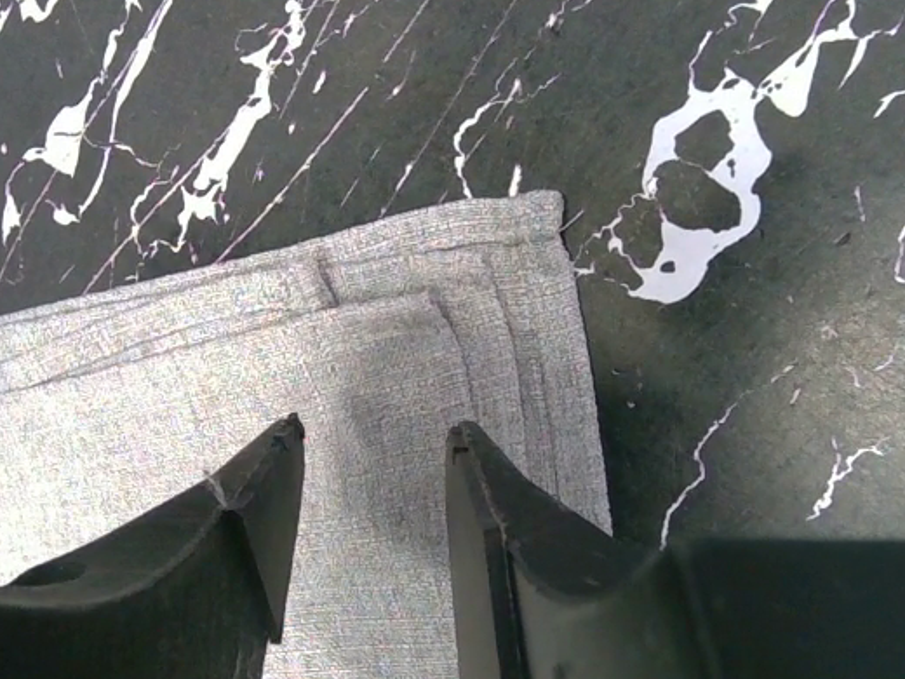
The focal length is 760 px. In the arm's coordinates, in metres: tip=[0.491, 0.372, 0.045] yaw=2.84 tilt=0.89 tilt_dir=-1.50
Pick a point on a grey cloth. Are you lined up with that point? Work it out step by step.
Grey cloth: pixel (9, 430)
Spot straight below the gripper: (411, 420)
Error right in the picture: about -0.123 m
Error up in the picture: about -0.010 m
Picture right, in the arm's axes = (cos(yaw), sin(yaw)) = (cos(2.84), sin(2.84)) = (-0.955, 0.297)
Picture up, in the arm's axes = (-sin(yaw), cos(yaw)) = (-0.297, -0.955)
Move = error right * picture right + error up * picture up = -0.123 * (-0.955, 0.297) + (-0.010) * (-0.297, -0.955) = (0.120, -0.027) m
New position = tip + move = (0.491, 0.372) + (0.120, -0.027) = (0.611, 0.345) m
Distance to move = sqrt(0.120^2 + (-0.027)^2) = 0.123 m
Lined up (within 0.02 m)? 0.123 >= 0.02, so no
